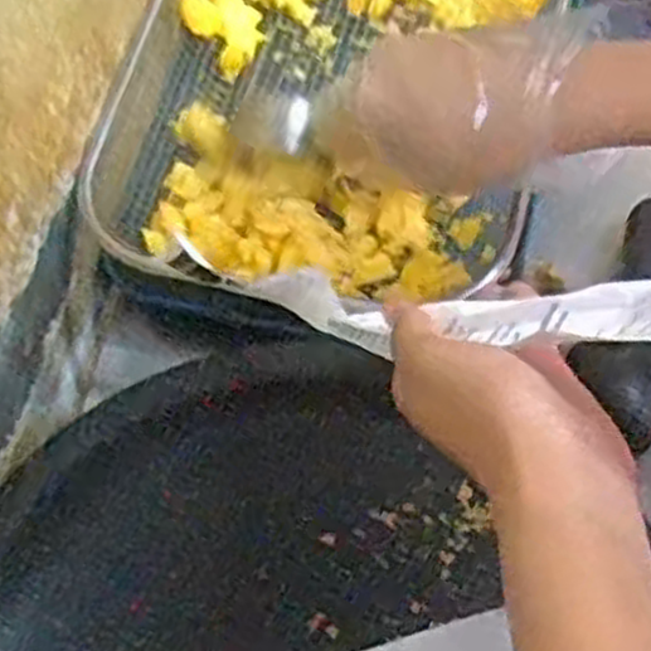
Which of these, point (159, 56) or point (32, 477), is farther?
point (159, 56)

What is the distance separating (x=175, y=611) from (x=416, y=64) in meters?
0.265

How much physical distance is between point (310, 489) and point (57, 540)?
0.117 meters

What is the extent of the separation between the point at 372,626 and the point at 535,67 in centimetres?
25.1

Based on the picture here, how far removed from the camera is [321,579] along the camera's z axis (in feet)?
1.464

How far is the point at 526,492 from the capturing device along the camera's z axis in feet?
0.956

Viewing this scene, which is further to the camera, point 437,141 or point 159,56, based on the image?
point 159,56

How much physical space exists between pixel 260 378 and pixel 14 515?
12.7 centimetres

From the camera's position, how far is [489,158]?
0.423 metres

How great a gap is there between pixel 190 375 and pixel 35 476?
0.274 ft

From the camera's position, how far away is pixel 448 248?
0.520 metres

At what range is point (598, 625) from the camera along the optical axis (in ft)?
0.884

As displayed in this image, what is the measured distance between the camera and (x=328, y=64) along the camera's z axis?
23.06 inches

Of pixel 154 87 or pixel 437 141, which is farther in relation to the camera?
pixel 154 87

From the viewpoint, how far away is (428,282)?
50.7 cm

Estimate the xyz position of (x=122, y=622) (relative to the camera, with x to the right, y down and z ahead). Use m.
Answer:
(-0.092, 0.136, 0.446)

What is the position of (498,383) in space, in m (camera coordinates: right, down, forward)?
(0.056, 0.019, 0.314)

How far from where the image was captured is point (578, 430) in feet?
1.019

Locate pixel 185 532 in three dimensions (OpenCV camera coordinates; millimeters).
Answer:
(-65, 97, 456)

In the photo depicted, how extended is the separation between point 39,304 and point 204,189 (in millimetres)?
106

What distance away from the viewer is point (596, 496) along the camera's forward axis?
0.960 feet
